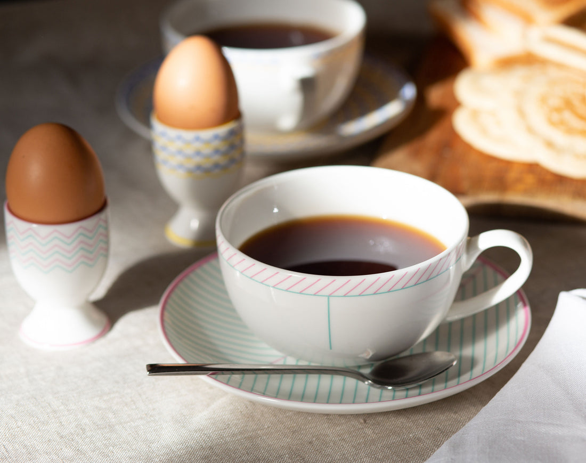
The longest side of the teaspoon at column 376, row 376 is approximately 5 inches.
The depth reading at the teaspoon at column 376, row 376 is 16 inches.
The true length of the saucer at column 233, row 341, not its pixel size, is 6 inches.
